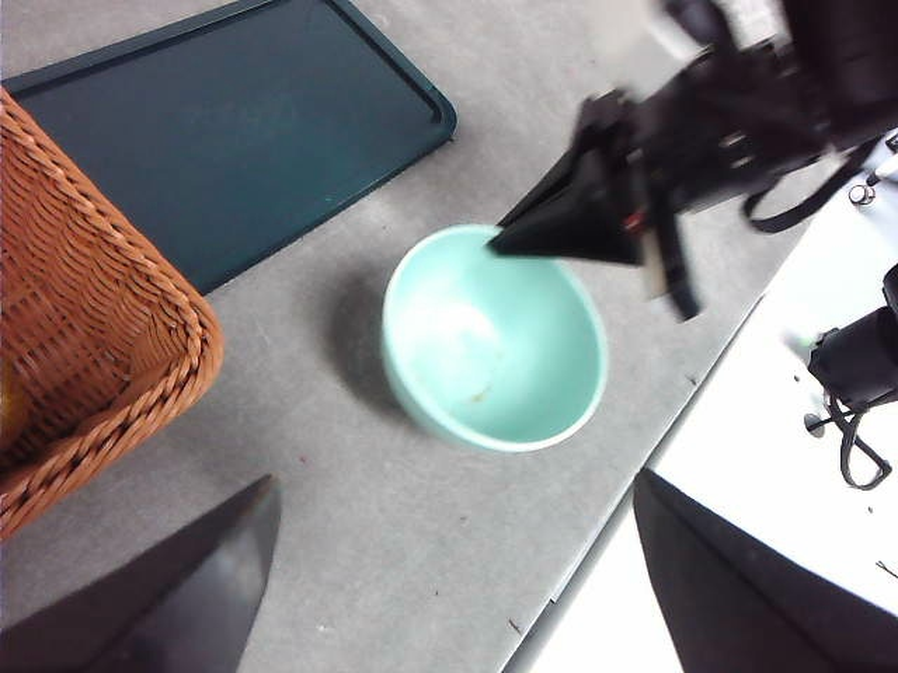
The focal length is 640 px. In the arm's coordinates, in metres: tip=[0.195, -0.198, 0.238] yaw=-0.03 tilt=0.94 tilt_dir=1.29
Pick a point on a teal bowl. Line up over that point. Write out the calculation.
Teal bowl: pixel (491, 345)
Spot straight below the gripper: (317, 630)
Error right in the image ≈ 0.087 m
Error up in the image ≈ 0.161 m
Image right, in the arm's axes = (cos(yaw), sin(yaw)) = (cos(-0.03), sin(-0.03)) = (1.000, -0.030)
Image up, in the arm's axes = (-sin(yaw), cos(yaw)) = (0.030, 1.000)
Move = error right * image right + error up * image up = 0.087 * (1.000, -0.030) + 0.161 * (0.030, 1.000) = (0.092, 0.158) m
Goal = tip + move = (0.195, -0.198) + (0.092, 0.158) = (0.287, -0.040) m
Distance to move = sqrt(0.092^2 + 0.158^2) = 0.183 m
Already lined up (within 0.02 m)? 0.183 >= 0.02, so no
